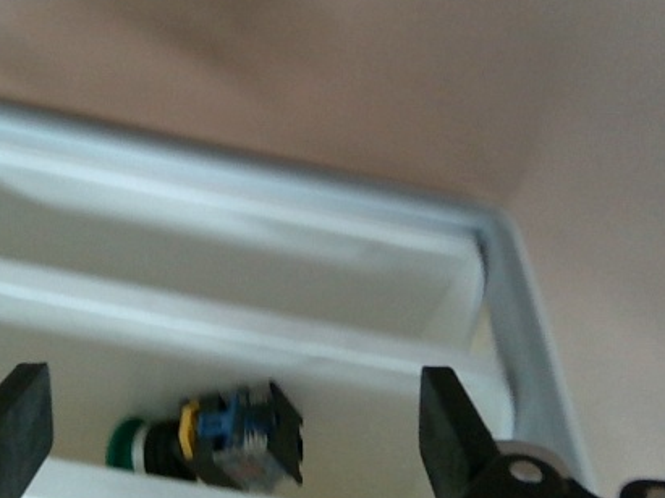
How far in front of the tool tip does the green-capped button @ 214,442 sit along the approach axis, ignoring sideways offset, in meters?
0.082 meters
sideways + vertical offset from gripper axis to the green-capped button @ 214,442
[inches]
0.6 inches to the left, 2.3 inches down
